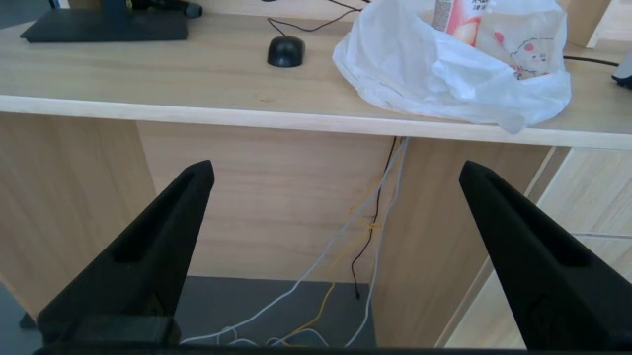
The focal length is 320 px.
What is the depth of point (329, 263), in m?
1.141
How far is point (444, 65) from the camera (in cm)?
26.4
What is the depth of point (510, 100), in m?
0.272
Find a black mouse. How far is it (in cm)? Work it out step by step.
Location: (286, 50)
Edge pixels: (269, 51), (304, 51)
Apparent span = 304 - 269 = 35 px
True span ≈ 4.9 cm
Depth = focal length * true span / apparent span = 320 * 4.9 / 35 = 44.8 cm
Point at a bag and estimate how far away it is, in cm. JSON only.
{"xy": [497, 83], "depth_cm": 26.2}
